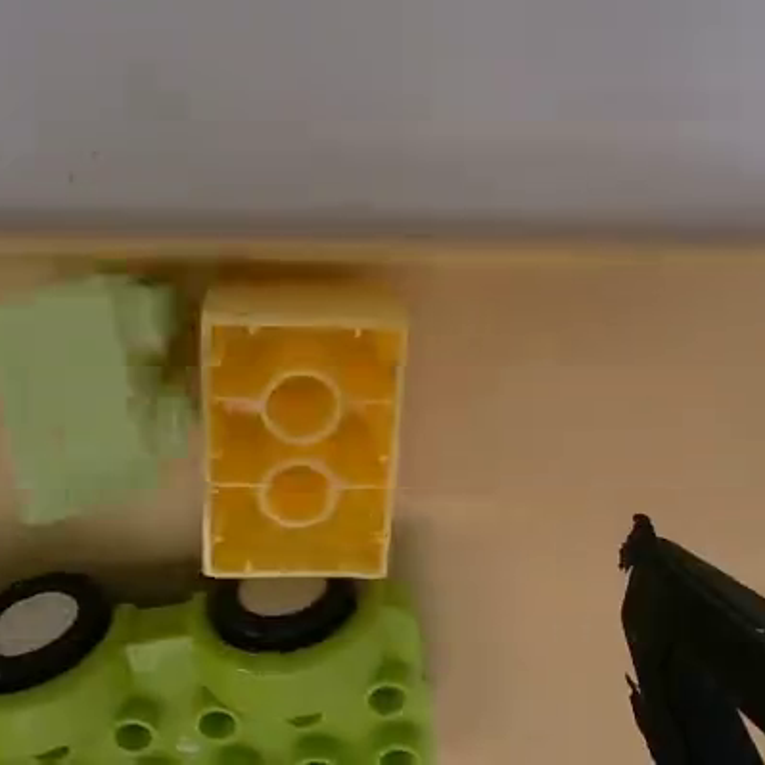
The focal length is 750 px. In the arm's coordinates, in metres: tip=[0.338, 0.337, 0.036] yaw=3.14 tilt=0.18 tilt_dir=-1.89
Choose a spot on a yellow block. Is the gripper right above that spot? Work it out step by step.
Yellow block: pixel (300, 430)
Where the gripper would land: (288, 462)
Offset right in the picture ≈ 0.002 m
Offset up in the picture ≈ 0.006 m
Picture right, in the arm's axes = (cos(yaw), sin(yaw)) = (cos(3.14), sin(3.14)) = (-1.000, 0.002)
Picture up, in the arm's axes = (-sin(yaw), cos(yaw)) = (-0.002, -1.000)
Move = offset right × picture right + offset up × picture up = 0.002 × (-1.000, 0.002) + 0.006 × (-0.002, -1.000) = (-0.002, -0.006) m
Goal = tip + move = (0.338, 0.337) + (-0.002, -0.006) = (0.336, 0.331) m
Distance to move = √((-0.002)² + (-0.006)²) = 0.006 m
Lined up (within 0.02 m)? 0.006 < 0.02, so yes
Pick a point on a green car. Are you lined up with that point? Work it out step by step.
Green car: pixel (225, 696)
Where the gripper would land: (288, 462)
Offset right in the picture ≈ -0.012 m
Offset up in the picture ≈ -0.047 m
Picture right, in the arm's axes = (cos(yaw), sin(yaw)) = (cos(3.14), sin(3.14)) = (-1.000, 0.002)
Picture up, in the arm's axes = (-sin(yaw), cos(yaw)) = (-0.002, -1.000)
Move = offset right × picture right + offset up × picture up = -0.012 × (-1.000, 0.002) + (-0.047) × (-0.002, -1.000) = (0.012, 0.047) m
Goal = tip + move = (0.338, 0.337) + (0.012, 0.047) = (0.350, 0.384) m
Distance to move = √(0.012² + 0.047²) = 0.049 m
Lined up (within 0.02 m)? 0.049 ≥ 0.02, so no
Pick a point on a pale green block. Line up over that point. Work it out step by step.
Pale green block: pixel (71, 392)
Where the gripper would land: (288, 462)
Offset right in the picture ≈ -0.037 m
Offset up in the picture ≈ 0.011 m
Picture right, in the arm's axes = (cos(yaw), sin(yaw)) = (cos(3.14), sin(3.14)) = (-1.000, 0.002)
Picture up, in the arm's axes = (-sin(yaw), cos(yaw)) = (-0.002, -1.000)
Move = offset right × picture right + offset up × picture up = -0.037 × (-1.000, 0.002) + 0.011 × (-0.002, -1.000) = (0.037, -0.011) m
Goal = tip + move = (0.338, 0.337) + (0.037, -0.011) = (0.375, 0.326) m
Distance to move = √(0.037² + (-0.011)²) = 0.039 m
Already lined up (within 0.02 m)? 0.039 ≥ 0.02, so no
